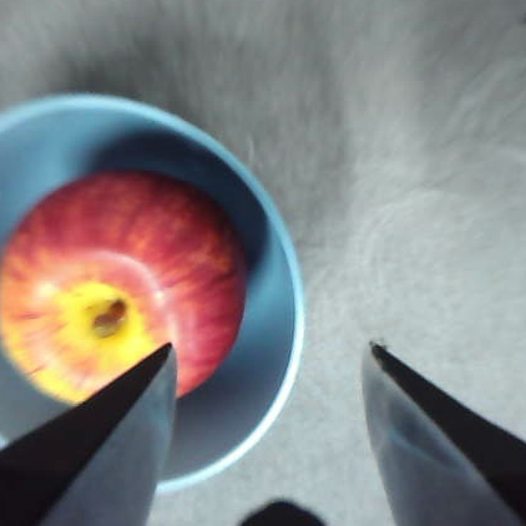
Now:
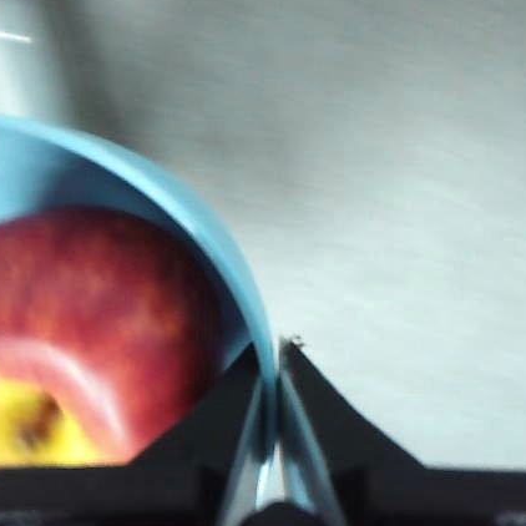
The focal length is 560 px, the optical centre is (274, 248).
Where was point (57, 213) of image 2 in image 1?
moved
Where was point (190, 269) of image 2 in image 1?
moved
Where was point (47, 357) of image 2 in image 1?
moved
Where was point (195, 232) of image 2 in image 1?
moved
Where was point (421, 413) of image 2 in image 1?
hidden
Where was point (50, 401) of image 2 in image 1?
moved
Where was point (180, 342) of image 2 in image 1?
moved
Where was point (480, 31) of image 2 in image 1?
[261, 34]
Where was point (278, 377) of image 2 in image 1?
on the gripper
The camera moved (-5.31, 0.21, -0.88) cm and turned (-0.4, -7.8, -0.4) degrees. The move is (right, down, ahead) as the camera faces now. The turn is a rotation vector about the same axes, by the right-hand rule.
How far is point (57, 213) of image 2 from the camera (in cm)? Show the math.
Same point in image 1: it moved, so can't triangulate
Depth by eye ≈ 13.0 cm
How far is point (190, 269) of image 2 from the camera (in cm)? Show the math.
Same point in image 1: it moved, so can't triangulate
Depth by eye ≈ 13.2 cm
